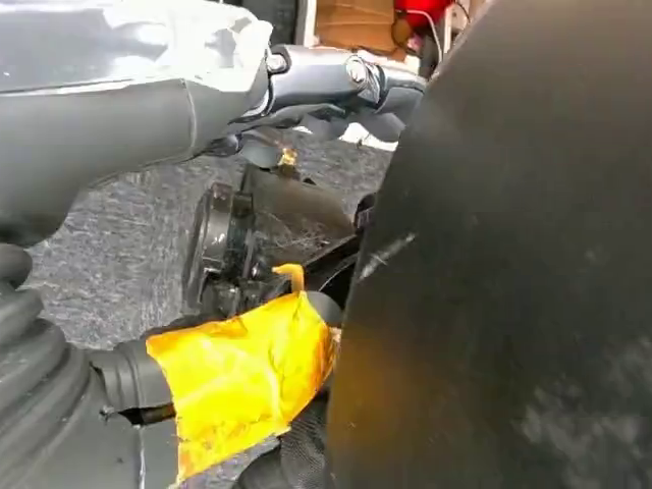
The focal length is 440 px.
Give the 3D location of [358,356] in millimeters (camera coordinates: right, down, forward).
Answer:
(6, 20, 78)

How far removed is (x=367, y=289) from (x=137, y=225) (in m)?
0.880

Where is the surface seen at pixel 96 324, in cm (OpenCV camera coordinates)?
(-43.5, 15.2, 83.7)

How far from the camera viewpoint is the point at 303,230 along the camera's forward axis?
380 millimetres

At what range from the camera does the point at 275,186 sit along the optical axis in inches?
17.00

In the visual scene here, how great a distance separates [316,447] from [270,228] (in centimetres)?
25.4

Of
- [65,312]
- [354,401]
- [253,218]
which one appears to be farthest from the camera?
[65,312]

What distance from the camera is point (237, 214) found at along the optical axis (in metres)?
0.382

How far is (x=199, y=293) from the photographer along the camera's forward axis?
14.37 inches

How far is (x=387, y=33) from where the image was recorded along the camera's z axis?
0.961 meters

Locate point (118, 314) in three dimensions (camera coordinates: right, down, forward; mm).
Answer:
(-399, 135, 851)

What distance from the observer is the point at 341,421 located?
7.8 centimetres

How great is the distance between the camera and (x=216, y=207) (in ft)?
1.239

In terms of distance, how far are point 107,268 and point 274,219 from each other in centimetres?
60.7

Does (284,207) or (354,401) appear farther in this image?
(284,207)

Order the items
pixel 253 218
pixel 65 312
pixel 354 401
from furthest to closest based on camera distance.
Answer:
pixel 65 312
pixel 253 218
pixel 354 401

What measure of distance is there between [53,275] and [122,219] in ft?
0.518

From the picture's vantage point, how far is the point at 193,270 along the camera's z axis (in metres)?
0.373

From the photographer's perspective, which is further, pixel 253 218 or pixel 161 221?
pixel 161 221

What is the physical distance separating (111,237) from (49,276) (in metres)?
0.126

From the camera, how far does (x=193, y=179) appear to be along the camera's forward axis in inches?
36.04

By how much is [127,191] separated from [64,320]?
0.269 meters
